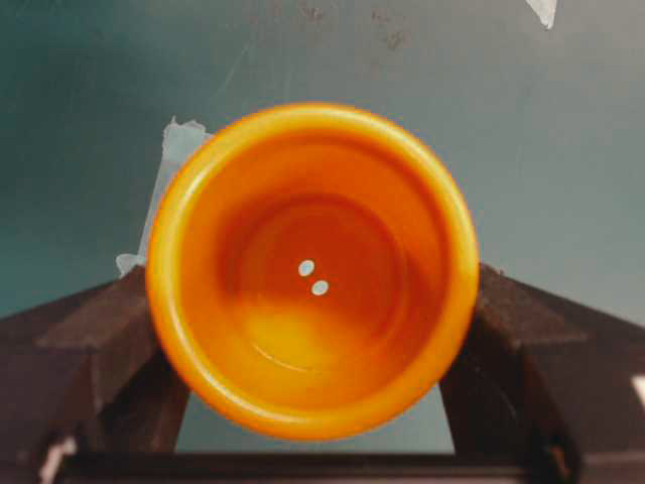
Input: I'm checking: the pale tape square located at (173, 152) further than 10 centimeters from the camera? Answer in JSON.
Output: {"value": true}
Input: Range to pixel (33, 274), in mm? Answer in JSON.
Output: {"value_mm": 210}
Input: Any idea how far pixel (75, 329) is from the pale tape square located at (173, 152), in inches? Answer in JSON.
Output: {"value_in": 5}
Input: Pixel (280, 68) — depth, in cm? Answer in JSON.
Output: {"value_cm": 22}
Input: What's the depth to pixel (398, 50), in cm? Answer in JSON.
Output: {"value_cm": 23}
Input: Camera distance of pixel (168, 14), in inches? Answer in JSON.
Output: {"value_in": 8}
